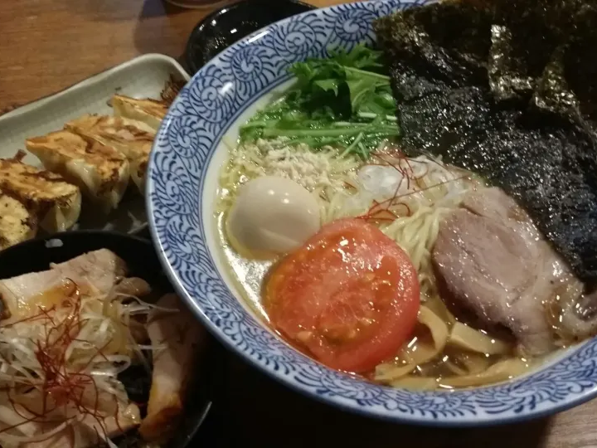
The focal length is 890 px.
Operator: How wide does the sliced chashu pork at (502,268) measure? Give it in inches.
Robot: 1.9 inches
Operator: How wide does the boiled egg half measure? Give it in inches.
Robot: 1.8 inches
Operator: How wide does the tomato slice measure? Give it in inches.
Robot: 2.7 inches
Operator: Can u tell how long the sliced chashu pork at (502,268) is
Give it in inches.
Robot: 3.1 inches
